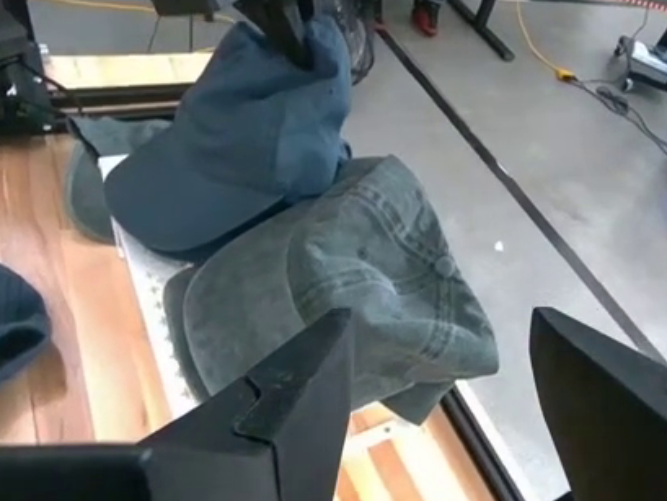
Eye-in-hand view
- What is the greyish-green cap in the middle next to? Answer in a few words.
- A blue cap
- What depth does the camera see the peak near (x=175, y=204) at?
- 449 mm, roughly.
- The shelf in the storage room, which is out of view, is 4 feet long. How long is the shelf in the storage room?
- The shelf in the storage room is 4 feet long.
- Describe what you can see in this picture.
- Several blue and greyish-green caps lie at the edge of a wooden table above a grey floor, with black gripper fingers in the foreground.
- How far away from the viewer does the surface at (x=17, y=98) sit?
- That's 707 mm.
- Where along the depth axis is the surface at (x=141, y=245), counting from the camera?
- 460 mm, roughly.
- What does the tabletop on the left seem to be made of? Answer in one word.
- Wood
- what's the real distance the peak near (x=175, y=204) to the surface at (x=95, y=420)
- Looks like 219 mm.
